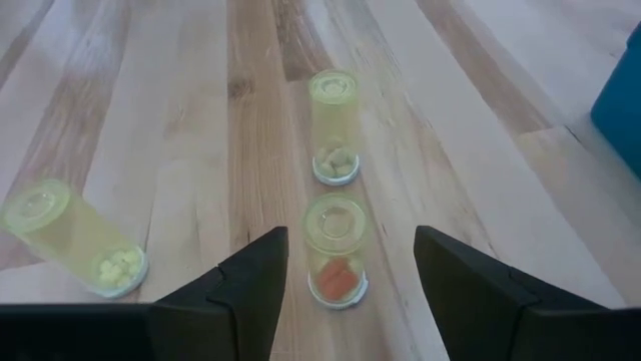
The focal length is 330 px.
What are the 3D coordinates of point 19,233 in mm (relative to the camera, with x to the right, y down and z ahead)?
(-105, 18, 112)

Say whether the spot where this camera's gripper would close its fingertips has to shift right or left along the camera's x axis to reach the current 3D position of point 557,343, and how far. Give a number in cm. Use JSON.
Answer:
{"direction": "right", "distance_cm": 2.6}

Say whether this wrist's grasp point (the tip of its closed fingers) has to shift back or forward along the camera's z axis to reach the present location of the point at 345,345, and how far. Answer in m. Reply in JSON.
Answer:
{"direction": "forward", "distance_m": 0.031}

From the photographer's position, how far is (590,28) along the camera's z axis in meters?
0.263

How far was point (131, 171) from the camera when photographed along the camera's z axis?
0.200 meters

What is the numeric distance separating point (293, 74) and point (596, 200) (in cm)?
20.5

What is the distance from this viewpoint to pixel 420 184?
0.185 meters

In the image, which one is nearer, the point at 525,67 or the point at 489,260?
the point at 489,260

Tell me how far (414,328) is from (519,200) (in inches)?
3.65

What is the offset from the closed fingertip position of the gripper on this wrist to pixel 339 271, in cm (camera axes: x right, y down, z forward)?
(-0.3, 2.1, 3.6)

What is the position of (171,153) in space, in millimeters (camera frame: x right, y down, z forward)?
(-95, -18, 207)

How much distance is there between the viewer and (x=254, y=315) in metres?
0.071

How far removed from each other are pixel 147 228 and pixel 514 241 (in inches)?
7.59

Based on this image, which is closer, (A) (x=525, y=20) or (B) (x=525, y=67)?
(B) (x=525, y=67)

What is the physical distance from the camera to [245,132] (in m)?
0.214

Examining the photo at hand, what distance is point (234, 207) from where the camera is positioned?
18.2 centimetres

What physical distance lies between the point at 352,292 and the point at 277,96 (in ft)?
0.482

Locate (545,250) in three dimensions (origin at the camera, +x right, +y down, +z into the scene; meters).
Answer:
(0.111, 0.034, 0.160)

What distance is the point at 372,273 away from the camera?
15.8 centimetres

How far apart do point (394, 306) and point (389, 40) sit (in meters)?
0.210

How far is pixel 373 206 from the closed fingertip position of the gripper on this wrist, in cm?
7.2

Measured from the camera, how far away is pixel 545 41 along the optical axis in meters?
0.256

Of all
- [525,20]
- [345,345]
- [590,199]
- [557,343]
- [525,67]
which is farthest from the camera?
[525,20]

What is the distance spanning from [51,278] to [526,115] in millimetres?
290

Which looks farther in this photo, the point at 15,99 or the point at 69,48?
the point at 69,48

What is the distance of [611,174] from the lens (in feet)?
0.600

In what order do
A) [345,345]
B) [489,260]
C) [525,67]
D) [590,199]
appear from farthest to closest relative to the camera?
[525,67] > [590,199] > [345,345] > [489,260]
